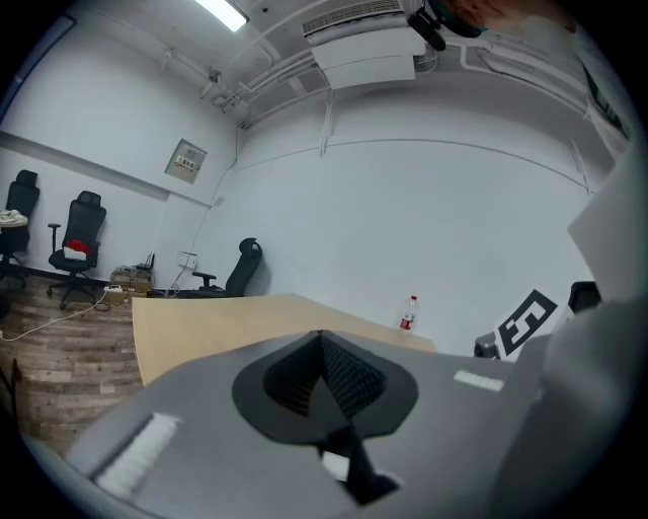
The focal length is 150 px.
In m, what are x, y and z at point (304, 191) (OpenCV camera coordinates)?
(-0.170, -0.640, 1.394)

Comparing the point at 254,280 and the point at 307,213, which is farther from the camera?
the point at 254,280

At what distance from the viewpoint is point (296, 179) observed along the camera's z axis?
1.473 meters

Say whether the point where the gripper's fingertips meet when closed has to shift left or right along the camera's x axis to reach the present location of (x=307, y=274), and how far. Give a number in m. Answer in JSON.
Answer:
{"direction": "left", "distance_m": 0.127}

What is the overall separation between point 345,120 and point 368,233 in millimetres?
1432

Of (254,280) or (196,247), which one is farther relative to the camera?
(196,247)

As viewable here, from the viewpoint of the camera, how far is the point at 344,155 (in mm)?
1271

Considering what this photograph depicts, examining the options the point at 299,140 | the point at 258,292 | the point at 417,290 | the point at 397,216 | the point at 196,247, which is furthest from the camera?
the point at 196,247

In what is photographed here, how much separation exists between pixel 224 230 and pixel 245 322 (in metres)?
1.881

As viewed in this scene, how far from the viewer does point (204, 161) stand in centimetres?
187.3

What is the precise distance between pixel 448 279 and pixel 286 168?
1841 mm

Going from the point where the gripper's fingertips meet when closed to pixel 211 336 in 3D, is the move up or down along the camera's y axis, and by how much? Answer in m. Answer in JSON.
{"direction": "down", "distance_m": 0.181}

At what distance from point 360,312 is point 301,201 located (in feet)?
3.599

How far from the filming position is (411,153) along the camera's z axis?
1002 mm

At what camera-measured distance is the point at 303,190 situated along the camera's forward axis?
140.4cm

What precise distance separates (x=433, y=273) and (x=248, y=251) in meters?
1.497

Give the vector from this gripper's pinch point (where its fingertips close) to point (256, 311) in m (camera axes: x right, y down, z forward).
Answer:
(-0.311, 0.199, 0.546)

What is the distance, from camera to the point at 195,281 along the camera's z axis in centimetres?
204.9

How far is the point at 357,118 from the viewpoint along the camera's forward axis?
1315mm

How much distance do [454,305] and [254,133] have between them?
361.9 cm

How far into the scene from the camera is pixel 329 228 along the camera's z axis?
1.208 m

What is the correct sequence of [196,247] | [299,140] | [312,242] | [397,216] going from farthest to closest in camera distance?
[196,247]
[299,140]
[312,242]
[397,216]

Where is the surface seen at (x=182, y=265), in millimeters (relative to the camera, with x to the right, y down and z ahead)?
(-2246, 122, 1962)

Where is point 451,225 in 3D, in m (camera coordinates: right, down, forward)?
(0.854, -0.212, 0.823)

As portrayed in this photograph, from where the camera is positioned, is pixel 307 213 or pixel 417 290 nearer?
pixel 417 290

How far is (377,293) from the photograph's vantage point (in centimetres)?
97.0

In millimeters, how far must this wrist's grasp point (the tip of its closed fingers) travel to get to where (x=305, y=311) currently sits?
790
